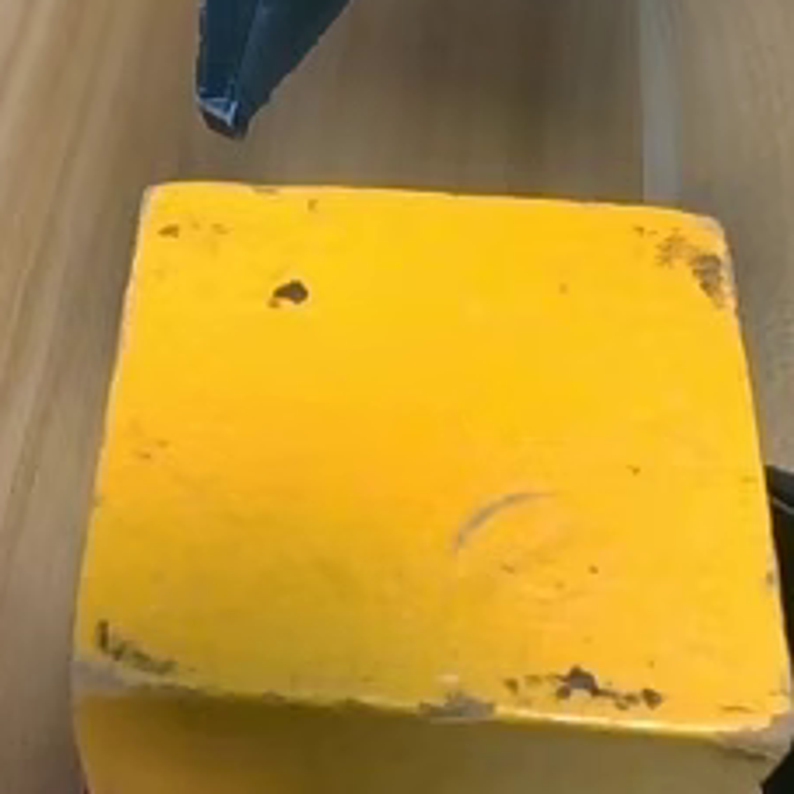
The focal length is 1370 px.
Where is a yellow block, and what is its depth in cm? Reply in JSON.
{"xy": [424, 533], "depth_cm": 8.3}
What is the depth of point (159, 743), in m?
0.09
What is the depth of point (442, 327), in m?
0.09
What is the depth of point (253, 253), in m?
0.10
